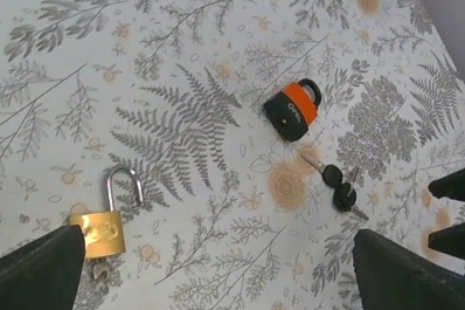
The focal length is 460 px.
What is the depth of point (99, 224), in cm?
32.1
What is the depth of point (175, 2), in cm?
40.4
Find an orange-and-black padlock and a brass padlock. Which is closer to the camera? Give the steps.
Orange-and-black padlock: at (291, 110), depth ≈ 41.8 cm
Brass padlock: at (102, 227), depth ≈ 32.2 cm
Compare the depths: 32.2 < 41.8
Closer: brass padlock
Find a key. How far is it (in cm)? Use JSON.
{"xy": [332, 177], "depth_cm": 45.9}
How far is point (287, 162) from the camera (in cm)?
43.9
